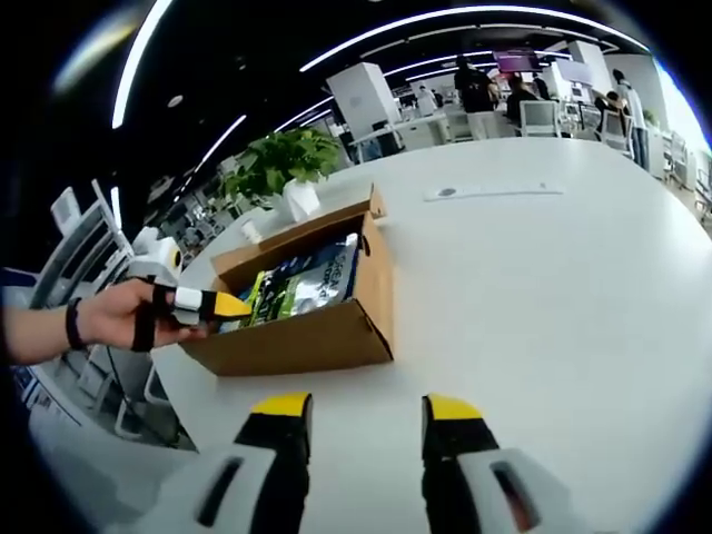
closer one? the spot at pixel x=307, y=218 / the spot at pixel x=505, y=282
A: the spot at pixel x=307, y=218
B: the spot at pixel x=505, y=282
B
distance camera the spot at pixel x=508, y=198
A: 179 mm
B: 1328 mm
C: 349 mm
D: 680 mm
C
closest to cam between the white worktop at x=534, y=290 and the spot at pixel x=464, y=408?
A: the white worktop at x=534, y=290
B: the spot at pixel x=464, y=408
B
The spot at pixel x=401, y=418 and the spot at pixel x=274, y=278: which one is nearer to the camera?
A: the spot at pixel x=401, y=418
B: the spot at pixel x=274, y=278
A
Tell me the distance from the viewpoint to the spot at pixel x=181, y=288.
A: 204 mm
B: 64 mm
C: 115 mm
D: 36 mm
A
distance the white worktop at x=534, y=290 and the spot at pixel x=307, y=218
A: 630 mm
B: 432 mm
A
Please estimate how far the spot at pixel x=505, y=282 lies from the spot at pixel x=181, y=288.
A: 712 mm
B: 184 mm
C: 362 mm
D: 94 mm
C
how far is the spot at pixel x=274, y=278 from the spot at pixel x=508, y=198 in real life
A: 216 mm
B: 60 mm
C: 114 mm
D: 411 mm
D
